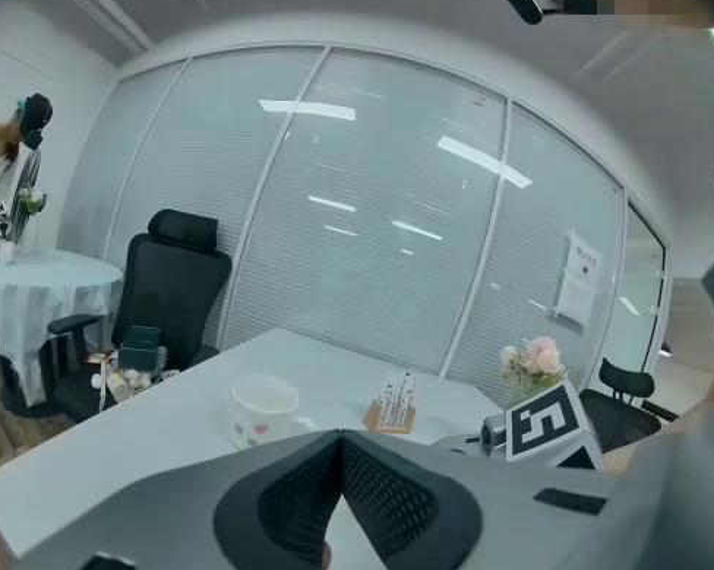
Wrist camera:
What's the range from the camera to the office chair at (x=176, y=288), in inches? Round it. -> 33
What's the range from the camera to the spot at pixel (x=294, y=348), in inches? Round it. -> 30
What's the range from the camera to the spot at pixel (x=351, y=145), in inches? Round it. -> 40
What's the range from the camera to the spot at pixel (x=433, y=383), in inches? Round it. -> 34
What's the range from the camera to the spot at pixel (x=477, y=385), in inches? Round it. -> 39
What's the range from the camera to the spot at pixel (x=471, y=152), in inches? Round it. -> 40
